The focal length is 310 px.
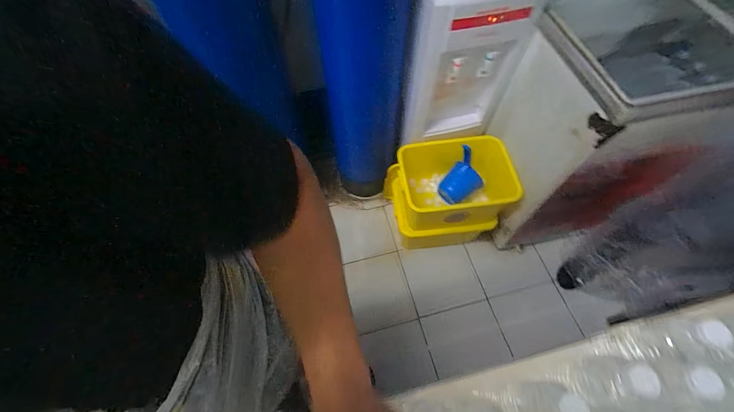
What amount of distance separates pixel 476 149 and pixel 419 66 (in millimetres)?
445

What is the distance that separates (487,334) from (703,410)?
3.471 feet

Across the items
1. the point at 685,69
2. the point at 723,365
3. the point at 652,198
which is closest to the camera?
the point at 723,365

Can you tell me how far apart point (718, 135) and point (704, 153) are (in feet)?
0.235

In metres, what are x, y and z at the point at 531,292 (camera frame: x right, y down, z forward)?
(0.712, 0.376, 1.363)

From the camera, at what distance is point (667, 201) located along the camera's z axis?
96.8cm

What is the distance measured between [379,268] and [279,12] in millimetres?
1081

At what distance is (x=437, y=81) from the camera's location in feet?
3.265

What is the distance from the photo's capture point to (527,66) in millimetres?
954

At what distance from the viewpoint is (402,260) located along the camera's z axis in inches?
58.17

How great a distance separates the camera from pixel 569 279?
4.656 feet

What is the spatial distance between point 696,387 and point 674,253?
100.8cm

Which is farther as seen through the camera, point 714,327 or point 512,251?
point 512,251

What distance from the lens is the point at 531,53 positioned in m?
0.913

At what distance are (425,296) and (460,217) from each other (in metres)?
0.436

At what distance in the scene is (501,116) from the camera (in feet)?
3.748

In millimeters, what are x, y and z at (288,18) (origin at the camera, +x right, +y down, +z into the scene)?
(-257, -617, 1030)

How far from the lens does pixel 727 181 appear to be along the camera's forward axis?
31.49 inches

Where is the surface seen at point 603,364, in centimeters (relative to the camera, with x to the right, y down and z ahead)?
(30.1, 20.2, 40.0)

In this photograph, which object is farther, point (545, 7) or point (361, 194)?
point (361, 194)

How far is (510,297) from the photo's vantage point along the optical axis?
54.44 inches

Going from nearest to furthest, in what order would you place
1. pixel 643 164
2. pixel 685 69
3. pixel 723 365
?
pixel 723 365, pixel 643 164, pixel 685 69

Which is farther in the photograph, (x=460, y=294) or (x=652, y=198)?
(x=460, y=294)
